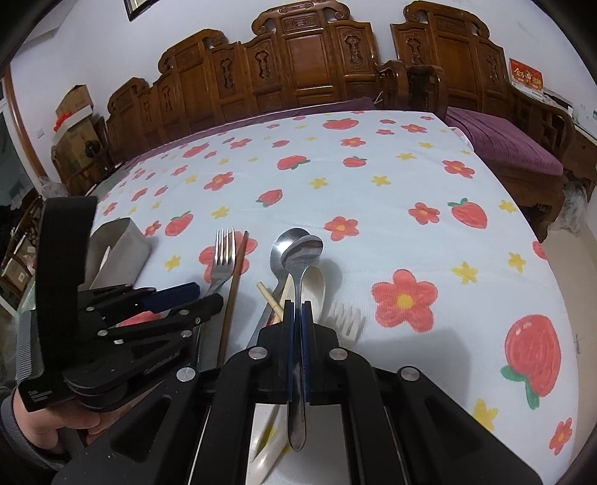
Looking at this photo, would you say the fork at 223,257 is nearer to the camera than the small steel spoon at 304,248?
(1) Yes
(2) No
2
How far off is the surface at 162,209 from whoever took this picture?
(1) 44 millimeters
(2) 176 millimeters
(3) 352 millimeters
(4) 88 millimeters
3
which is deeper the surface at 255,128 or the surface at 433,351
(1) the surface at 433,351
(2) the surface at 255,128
2
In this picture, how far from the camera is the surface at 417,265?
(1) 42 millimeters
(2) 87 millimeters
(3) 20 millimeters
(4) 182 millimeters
4
